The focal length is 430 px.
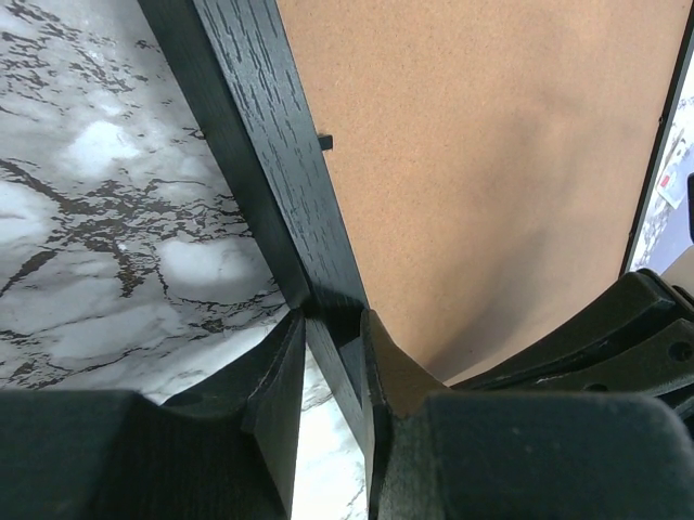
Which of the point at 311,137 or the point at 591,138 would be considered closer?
the point at 311,137

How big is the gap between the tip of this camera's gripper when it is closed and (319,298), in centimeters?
2.2

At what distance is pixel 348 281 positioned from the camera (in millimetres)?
132

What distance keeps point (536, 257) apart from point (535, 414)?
243 millimetres

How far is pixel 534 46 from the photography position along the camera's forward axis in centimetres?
17.6

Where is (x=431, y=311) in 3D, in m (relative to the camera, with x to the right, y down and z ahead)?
(0.036, 0.021, 0.192)

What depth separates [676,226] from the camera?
0.63m

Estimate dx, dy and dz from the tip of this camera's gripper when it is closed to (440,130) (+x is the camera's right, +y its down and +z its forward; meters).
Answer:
(0.040, -0.068, 0.005)

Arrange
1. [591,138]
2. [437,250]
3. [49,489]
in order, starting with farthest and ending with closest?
[591,138] → [437,250] → [49,489]

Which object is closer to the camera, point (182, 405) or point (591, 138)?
point (182, 405)

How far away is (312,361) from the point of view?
0.591 ft

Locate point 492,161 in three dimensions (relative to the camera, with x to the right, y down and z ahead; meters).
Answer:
(0.062, -0.045, 0.185)

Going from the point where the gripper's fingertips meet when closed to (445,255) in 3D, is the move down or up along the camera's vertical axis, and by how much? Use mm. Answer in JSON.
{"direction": "up", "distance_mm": 23}

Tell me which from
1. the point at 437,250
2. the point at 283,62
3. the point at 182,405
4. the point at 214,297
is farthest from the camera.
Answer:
the point at 437,250

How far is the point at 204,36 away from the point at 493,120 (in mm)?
127

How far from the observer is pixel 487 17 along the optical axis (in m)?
0.15

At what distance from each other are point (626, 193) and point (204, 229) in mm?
347

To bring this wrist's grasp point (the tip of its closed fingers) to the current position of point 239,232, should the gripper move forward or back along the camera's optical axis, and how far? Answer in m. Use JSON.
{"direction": "back", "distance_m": 0.018}

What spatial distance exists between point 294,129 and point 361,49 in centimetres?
3.7

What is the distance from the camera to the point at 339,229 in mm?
121

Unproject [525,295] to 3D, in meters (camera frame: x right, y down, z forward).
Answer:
(0.108, 0.019, 0.263)

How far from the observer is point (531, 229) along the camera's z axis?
23.6 cm

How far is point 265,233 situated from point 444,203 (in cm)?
7.9

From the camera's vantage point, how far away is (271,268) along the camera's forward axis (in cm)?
14.3

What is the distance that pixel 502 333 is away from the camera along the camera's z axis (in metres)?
0.26

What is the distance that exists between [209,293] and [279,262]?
24mm

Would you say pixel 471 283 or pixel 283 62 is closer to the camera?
pixel 283 62
